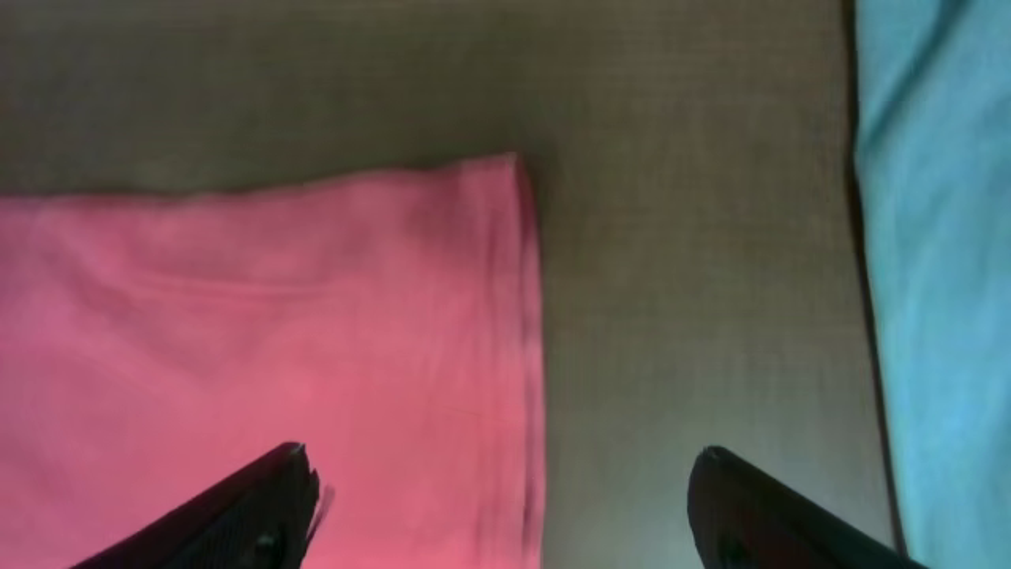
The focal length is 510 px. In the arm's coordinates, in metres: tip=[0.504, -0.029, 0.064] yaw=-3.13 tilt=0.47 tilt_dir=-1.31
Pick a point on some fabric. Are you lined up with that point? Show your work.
Fabric: at (310, 313)
Going straight down, the gripper lands at: (529, 397)
Offset right in the picture ≈ -0.076 m
Offset up in the picture ≈ 0.026 m
Picture right, in the arm's axes = (cos(yaw), sin(yaw)) = (cos(-3.13), sin(-3.13)) = (-1.000, -0.012)
Picture up, in the arm's axes = (-sin(yaw), cos(yaw)) = (0.012, -1.000)
Move = offset right * picture right + offset up * picture up = -0.076 * (-1.000, -0.012) + 0.026 * (0.012, -1.000) = (0.076, -0.025) m
Goal = tip + move = (0.504, -0.029) + (0.076, -0.025) = (0.580, -0.054) m
Length of the move = sqrt(0.076^2 + (-0.025)^2) = 0.080 m
Lined up (within 0.02 m)? 0.080 >= 0.02, so no
